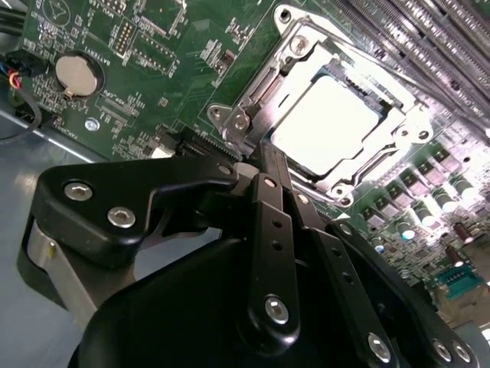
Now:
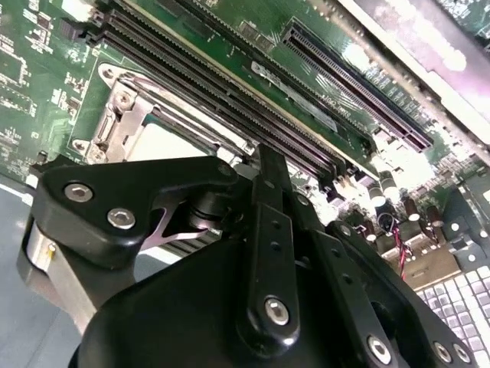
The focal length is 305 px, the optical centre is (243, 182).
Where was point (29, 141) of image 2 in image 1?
[153, 110]
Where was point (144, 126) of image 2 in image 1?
[313, 81]
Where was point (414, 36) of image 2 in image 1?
out of view
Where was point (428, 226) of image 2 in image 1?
out of view
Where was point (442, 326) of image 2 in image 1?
on the gripper
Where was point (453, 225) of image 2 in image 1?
out of view
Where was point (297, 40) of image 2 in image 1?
out of view
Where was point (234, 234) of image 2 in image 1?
on the gripper
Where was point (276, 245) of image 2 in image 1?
on the gripper
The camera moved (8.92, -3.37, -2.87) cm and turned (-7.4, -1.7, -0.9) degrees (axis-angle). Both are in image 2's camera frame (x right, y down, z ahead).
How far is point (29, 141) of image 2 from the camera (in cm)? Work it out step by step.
Same point in image 1: (153, 110)
Lens distortion: small
Without the rotation = (153, 110) rotated by (7.4, 1.7, 0.9) degrees = (161, 66)
Shift in x = 161 - 29 = 132 px
Pixels from centre = 161 - 243 = -82 px
Depth = (focal length × move right - pixels from centre × move ahead) / shift = (305 × 8.92 - (-82) × (-2.87)) / 132 = (2720.6 - 235.34) / 132 = 2485.26 / 132 = 18.8 cm
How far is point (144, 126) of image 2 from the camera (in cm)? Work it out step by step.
Same point in image 1: (313, 81)
Lens distortion: small
Without the rotation = (313, 81) rotated by (7.4, 1.7, 0.9) degrees = (329, 35)
Shift in x = 329 - 144 = 185 px
Pixels from centre = 329 - 243 = 86 px
Depth = (focal length × move right - pixels from centre × move ahead) / shift = (305 × 8.92 - 86 × (-2.87)) / 185 = (2720.6 - (-246.82)) / 185 = 2967.42 / 185 = 16.0 cm
